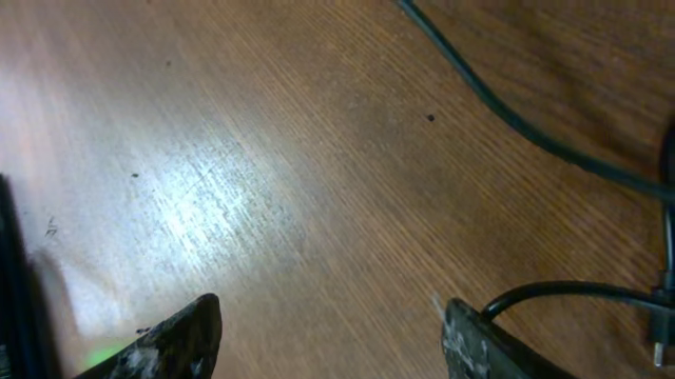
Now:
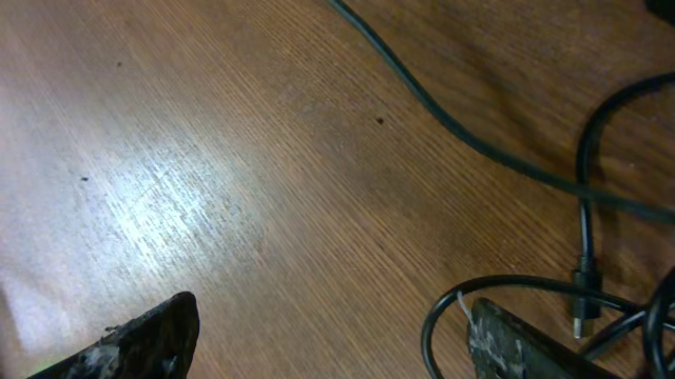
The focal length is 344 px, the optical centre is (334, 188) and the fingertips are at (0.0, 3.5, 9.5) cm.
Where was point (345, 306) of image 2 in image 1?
[389, 314]
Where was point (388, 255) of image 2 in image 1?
[437, 262]
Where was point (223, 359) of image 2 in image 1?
[262, 360]
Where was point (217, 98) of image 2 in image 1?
[260, 95]
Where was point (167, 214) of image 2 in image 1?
[210, 211]
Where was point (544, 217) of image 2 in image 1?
[623, 225]
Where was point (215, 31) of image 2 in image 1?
[260, 27]
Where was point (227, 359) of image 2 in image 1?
[266, 360]
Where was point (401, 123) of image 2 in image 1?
[454, 120]
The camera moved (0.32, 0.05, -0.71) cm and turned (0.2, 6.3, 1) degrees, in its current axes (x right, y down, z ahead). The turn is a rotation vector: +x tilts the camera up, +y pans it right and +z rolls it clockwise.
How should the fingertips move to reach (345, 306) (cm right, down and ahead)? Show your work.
In image 1: (389, 314)
Lens distortion: small
Corrected for the turn = (389, 314) rotated by (-0.2, -6.3, -1) degrees = (353, 313)
Parallax in x = 353 - 345 = 8 px, too small to triangulate
Depth by eye: about 14.9 cm
Right of the camera = (x - centre x) * depth / focal length = (345 - 334) * 14.9 / 344 = 0.5 cm
Down from the camera = (y - centre y) * depth / focal length = (306 - 188) * 14.9 / 344 = 5.1 cm
From the fingertips = (right, down, depth) - fingertips = (0.5, 5.1, 14.9) - (0.0, 3.5, 9.5) = (0.5, 1.6, 5.4) cm
Would closing now pinch that exact spot? no
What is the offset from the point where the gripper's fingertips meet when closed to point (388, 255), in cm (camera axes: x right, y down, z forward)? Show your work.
In image 1: (437, 262)
Lens distortion: small
Corrected for the turn = (437, 262) rotated by (-0.2, -6.3, -1) degrees = (398, 260)
Parallax in x = 398 - 388 = 10 px
Pixels from centre = 398 - 334 = 64 px
Depth = (focal length * move right - pixels from centre * move ahead) / parallax = (344 * 0.32 - 64 * (-0.71)) / 10 = (110.08 - (-45.44)) / 10 = 155.52 / 10 = 15.6 cm
Right of the camera = (x - centre x) * depth / focal length = (388 - 334) * 15.6 / 344 = 2.4 cm
Down from the camera = (y - centre y) * depth / focal length = (255 - 188) * 15.6 / 344 = 3.0 cm
From the fingertips = (right, down, depth) - fingertips = (2.4, 3.0, 15.6) - (0.0, 3.5, 9.5) = (2.4, -0.5, 6.1) cm
Would closing now pinch that exact spot? no
